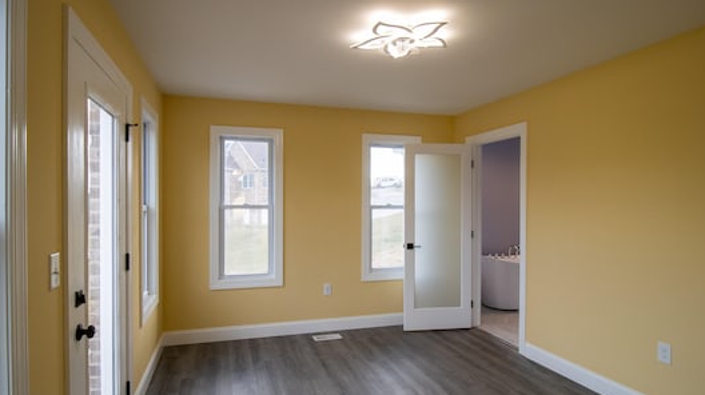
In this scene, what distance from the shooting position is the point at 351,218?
4.67m

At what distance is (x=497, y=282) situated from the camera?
5.62 metres

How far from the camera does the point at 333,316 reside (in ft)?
15.0

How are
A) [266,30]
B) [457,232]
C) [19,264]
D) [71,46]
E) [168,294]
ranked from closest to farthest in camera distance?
[19,264] < [71,46] < [266,30] < [168,294] < [457,232]

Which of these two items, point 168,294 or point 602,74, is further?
point 168,294

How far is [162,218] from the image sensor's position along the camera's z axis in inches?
157

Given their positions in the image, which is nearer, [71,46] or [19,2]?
[19,2]

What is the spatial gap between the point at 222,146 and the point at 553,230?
3376mm

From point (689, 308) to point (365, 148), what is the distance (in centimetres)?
320

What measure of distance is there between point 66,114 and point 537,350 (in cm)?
401

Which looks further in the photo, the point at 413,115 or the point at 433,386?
the point at 413,115

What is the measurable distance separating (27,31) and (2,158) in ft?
1.43

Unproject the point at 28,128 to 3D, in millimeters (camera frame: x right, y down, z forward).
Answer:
(-1027, -217, 1244)

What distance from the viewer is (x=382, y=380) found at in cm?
328

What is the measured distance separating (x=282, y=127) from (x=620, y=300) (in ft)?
11.4

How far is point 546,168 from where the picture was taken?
12.3 feet

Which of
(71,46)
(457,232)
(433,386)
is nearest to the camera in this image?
(71,46)

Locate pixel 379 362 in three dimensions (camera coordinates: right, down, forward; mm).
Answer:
(250, 1533, 3664)

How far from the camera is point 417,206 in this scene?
4.68 metres

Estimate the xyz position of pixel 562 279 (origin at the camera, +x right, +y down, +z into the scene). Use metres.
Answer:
(1.84, 0.72, 3.55)

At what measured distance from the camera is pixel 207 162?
4157 mm

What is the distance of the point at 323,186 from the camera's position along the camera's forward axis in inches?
180

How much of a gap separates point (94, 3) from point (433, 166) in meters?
3.60
